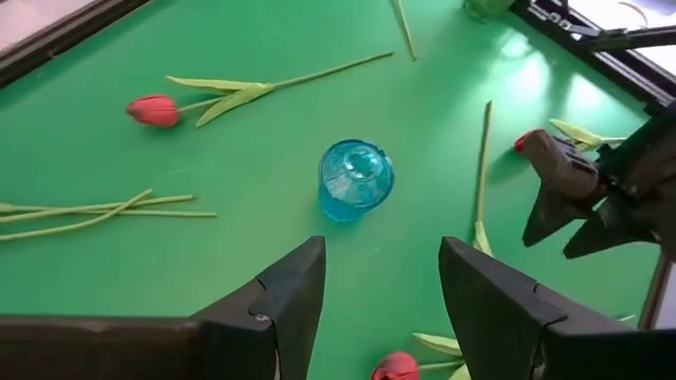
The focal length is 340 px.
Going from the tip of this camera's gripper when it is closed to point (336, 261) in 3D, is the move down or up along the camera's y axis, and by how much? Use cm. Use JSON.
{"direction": "down", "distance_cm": 5.2}

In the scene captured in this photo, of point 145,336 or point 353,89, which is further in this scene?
point 353,89

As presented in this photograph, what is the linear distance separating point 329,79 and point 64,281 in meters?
0.353

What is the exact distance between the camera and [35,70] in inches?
14.56

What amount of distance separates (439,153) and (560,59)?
11.62 inches

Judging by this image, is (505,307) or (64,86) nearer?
(505,307)

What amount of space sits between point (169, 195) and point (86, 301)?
0.118 meters

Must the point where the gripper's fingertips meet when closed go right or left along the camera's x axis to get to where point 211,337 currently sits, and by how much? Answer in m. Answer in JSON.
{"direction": "left", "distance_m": 0.025}

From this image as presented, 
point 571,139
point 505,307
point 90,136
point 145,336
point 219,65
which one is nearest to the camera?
point 145,336

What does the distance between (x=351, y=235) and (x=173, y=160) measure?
0.680ft

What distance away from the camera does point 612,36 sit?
50.5 centimetres

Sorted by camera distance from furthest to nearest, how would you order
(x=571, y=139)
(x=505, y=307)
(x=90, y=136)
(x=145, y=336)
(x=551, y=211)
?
(x=571, y=139) > (x=90, y=136) > (x=551, y=211) > (x=505, y=307) > (x=145, y=336)

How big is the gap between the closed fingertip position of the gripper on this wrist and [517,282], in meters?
0.046

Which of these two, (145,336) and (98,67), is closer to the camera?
(145,336)

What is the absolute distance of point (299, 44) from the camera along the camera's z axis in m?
0.451

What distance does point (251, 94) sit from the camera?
0.405 metres

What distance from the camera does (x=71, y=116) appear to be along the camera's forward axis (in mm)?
360

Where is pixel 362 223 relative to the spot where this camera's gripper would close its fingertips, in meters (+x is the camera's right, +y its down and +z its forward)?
(0.014, 0.014, 0.272)

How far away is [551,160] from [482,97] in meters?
0.268

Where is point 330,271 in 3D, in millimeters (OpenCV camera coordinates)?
(-12, 81, 356)

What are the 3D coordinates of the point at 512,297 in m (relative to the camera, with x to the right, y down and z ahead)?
(0.034, 0.020, 0.067)

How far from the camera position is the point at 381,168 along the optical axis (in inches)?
12.16

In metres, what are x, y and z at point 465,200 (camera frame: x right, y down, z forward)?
(0.152, 0.008, 0.417)

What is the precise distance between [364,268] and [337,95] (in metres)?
0.218

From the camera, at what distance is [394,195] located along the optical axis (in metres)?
0.402

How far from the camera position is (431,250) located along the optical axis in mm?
98

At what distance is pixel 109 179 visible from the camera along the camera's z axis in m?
0.346
